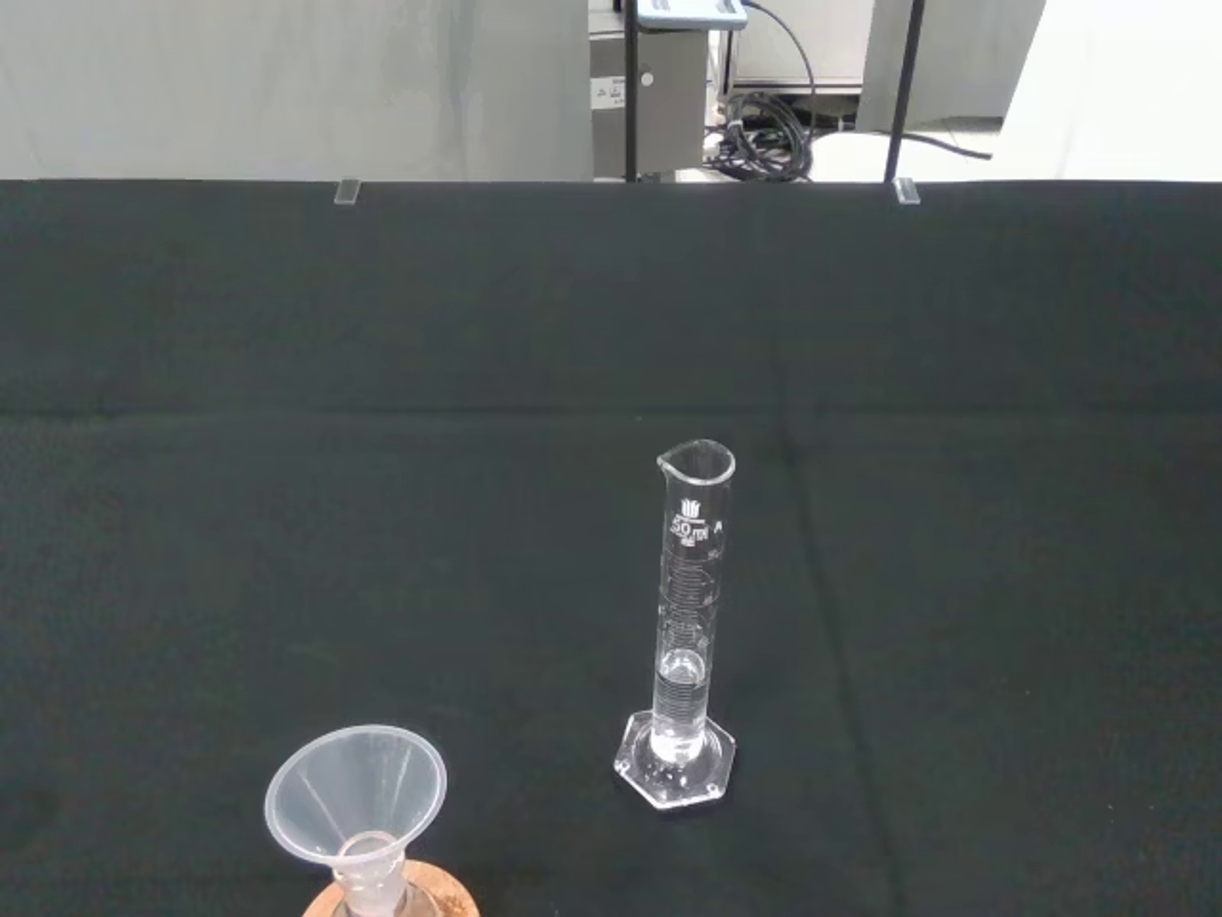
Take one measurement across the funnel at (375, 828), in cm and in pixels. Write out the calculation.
Physical size ≈ 5.2 cm
Edge pixels: (285, 849), (434, 816)
Size in pixels = √((434 − 285)² + (849 − 816)²) = 153 px
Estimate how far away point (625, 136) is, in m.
2.058
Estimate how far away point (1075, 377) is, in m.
0.844
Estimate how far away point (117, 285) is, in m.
0.907
